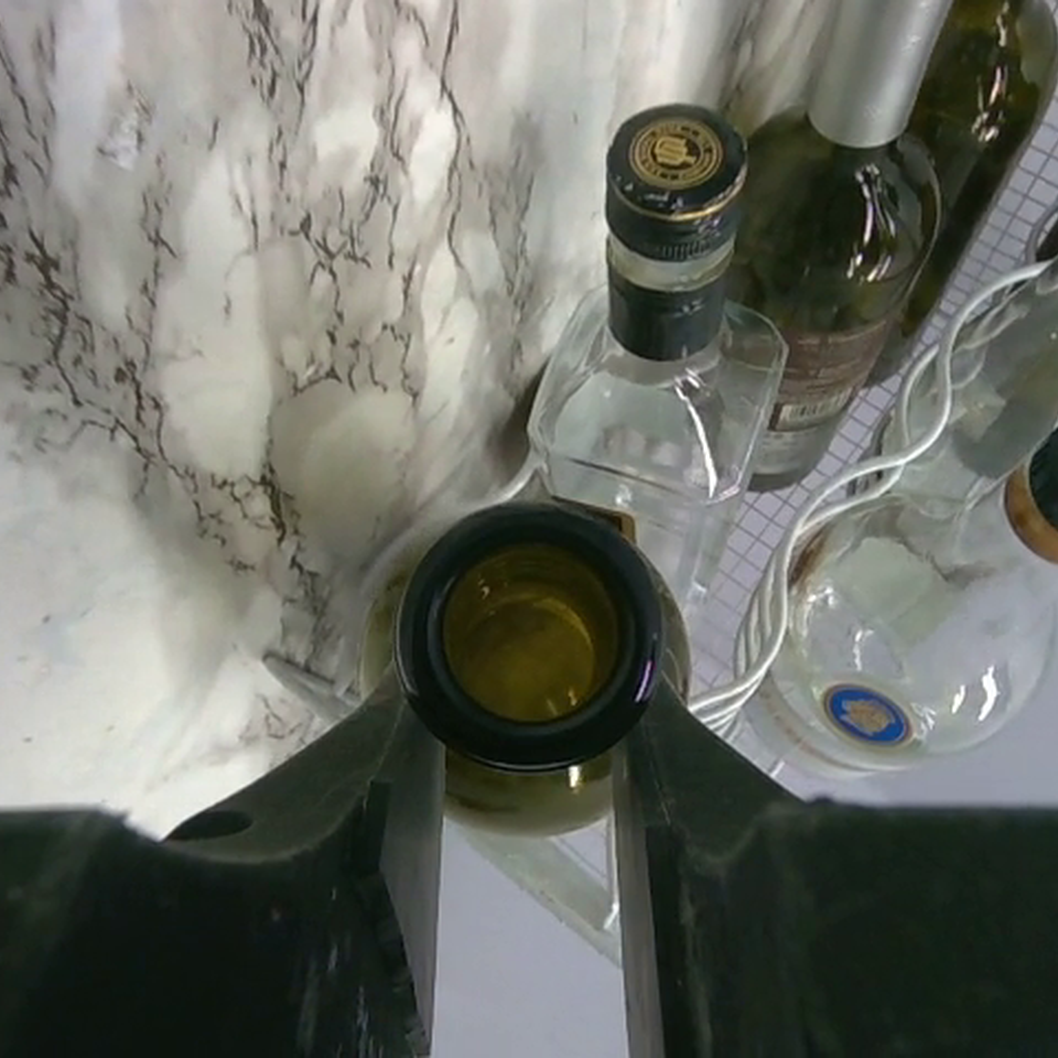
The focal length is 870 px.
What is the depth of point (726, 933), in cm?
5.0
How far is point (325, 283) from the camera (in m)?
0.180
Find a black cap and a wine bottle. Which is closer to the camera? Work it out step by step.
Black cap: pixel (673, 155), depth: about 17.2 cm
Wine bottle: pixel (840, 188), depth: about 26.2 cm
Depths: 17.2 < 26.2
Answer: black cap
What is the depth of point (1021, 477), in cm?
18.6
